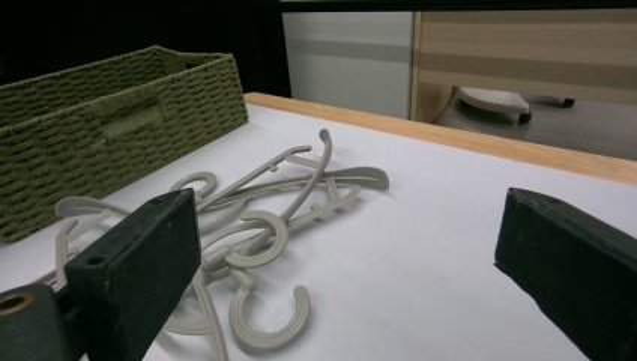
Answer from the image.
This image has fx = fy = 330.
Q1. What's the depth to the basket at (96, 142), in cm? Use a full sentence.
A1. From the lens, the basket at (96, 142) is about 41.4 centimeters away.

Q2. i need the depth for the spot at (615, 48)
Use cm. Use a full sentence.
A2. The spot at (615, 48) appears at a camera distance of 104.0 centimeters.

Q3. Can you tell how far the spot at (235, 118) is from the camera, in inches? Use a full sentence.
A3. Relative to the camera, the spot at (235, 118) sits at a depth of 22.3 inches.

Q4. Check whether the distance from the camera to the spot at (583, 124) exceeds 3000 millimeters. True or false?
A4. False.

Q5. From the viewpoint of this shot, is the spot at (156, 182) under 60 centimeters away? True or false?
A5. True.

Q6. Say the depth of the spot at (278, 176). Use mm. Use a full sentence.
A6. The range from the camera to the spot at (278, 176) is 433 millimeters.

